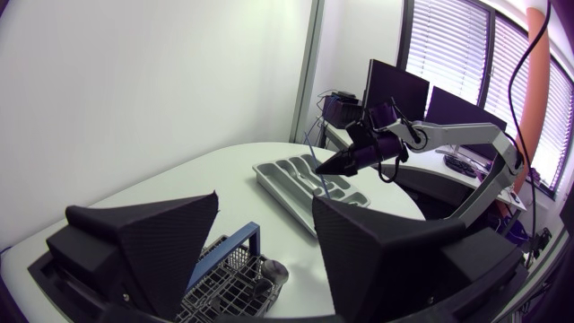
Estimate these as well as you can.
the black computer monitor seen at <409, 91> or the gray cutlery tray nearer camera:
the gray cutlery tray
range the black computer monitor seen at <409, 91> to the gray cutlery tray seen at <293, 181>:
120.9 centimetres
